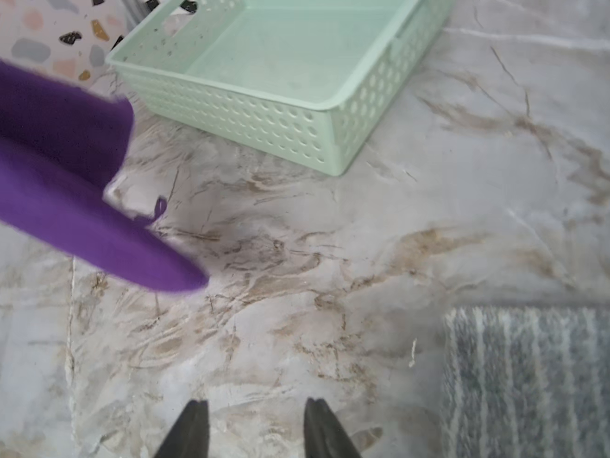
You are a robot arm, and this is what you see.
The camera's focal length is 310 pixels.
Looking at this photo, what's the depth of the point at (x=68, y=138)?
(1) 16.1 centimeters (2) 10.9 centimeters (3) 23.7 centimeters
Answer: (1) 16.1 centimeters
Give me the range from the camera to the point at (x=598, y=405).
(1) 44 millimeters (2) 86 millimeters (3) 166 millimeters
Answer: (3) 166 millimeters
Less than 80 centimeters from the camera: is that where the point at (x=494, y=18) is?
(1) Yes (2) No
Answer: (1) Yes
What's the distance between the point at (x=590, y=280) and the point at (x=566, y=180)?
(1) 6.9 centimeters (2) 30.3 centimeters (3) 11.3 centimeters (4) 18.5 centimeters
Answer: (1) 6.9 centimeters
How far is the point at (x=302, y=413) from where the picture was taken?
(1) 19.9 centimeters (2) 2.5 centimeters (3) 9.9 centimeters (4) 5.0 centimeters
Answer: (1) 19.9 centimeters
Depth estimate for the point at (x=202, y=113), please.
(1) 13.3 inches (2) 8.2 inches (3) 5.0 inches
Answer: (1) 13.3 inches
